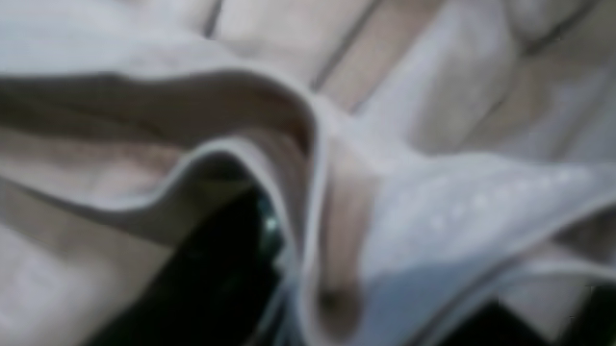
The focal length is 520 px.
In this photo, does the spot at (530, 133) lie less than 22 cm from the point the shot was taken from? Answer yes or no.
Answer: yes
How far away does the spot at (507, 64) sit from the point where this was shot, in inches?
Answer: 5.7 in
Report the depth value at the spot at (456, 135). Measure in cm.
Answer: 14.3 cm
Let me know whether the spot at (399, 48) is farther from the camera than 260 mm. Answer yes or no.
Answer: no
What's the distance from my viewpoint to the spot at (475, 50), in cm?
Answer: 14.1 cm
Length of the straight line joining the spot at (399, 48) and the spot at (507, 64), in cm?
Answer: 3.0 cm
